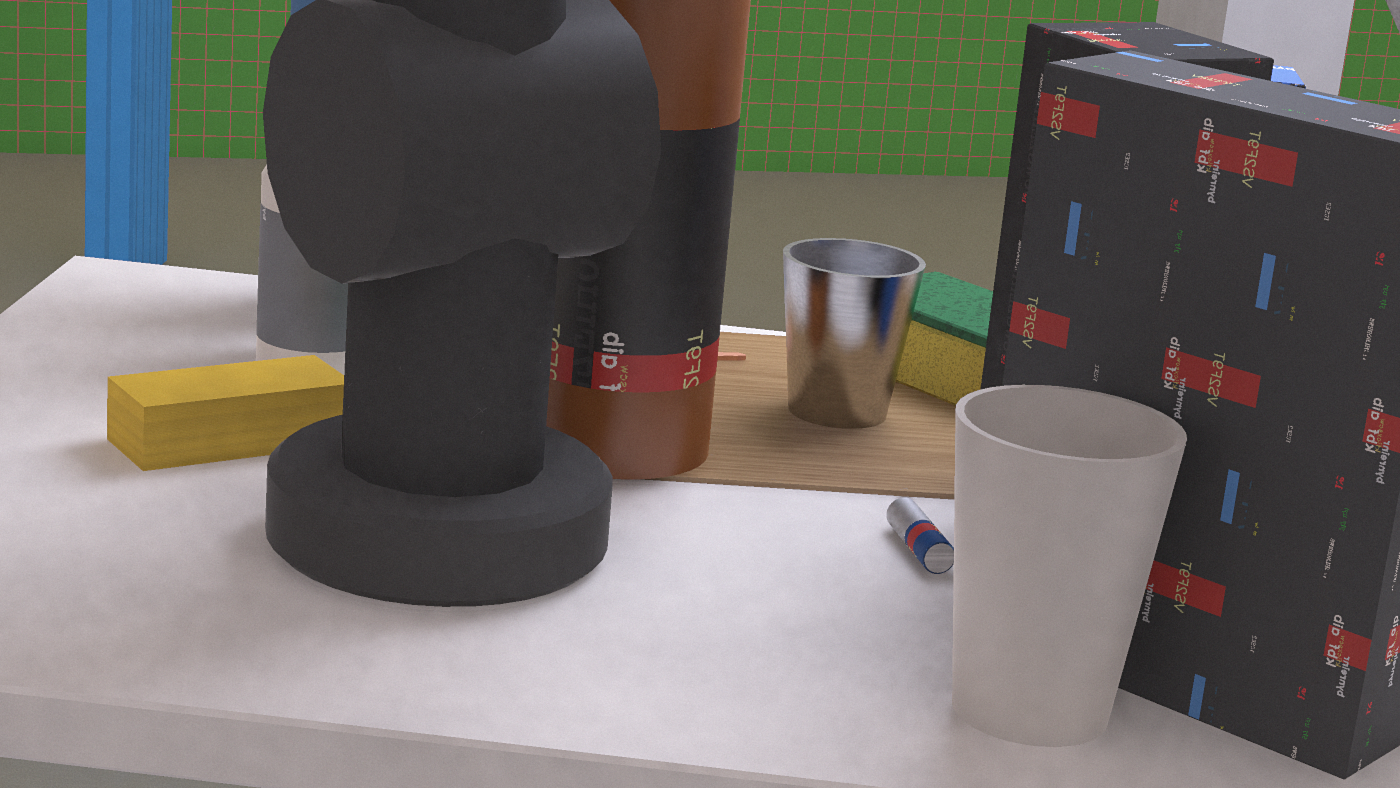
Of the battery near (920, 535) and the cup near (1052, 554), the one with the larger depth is the battery.
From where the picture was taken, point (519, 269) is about 92 centimeters away.
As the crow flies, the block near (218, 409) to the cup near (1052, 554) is 39 centimeters.
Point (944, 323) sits 120 centimeters from the camera.
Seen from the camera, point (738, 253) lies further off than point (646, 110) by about 335 centimeters.
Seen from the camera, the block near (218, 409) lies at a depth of 105 centimeters.
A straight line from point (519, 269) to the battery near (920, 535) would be 21 centimeters long.
